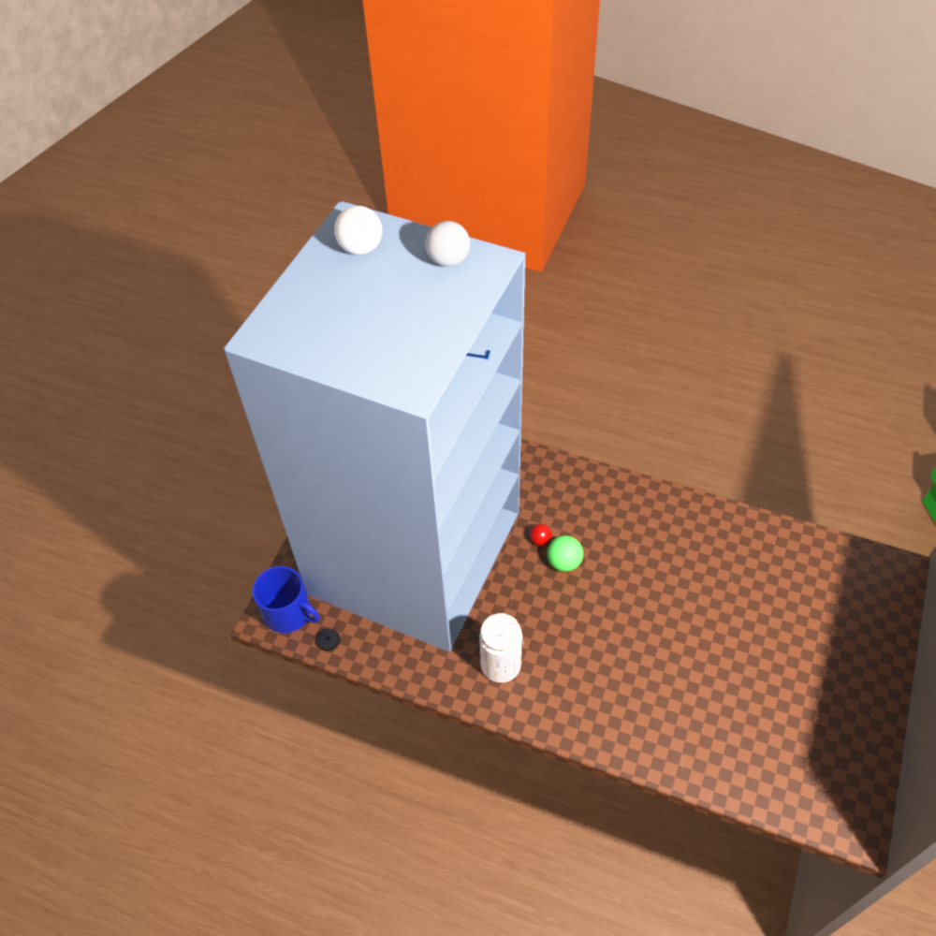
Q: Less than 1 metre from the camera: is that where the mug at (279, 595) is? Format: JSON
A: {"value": false}
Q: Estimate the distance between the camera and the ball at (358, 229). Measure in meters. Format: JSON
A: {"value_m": 1.37}
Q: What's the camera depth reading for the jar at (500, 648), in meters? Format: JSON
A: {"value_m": 1.65}
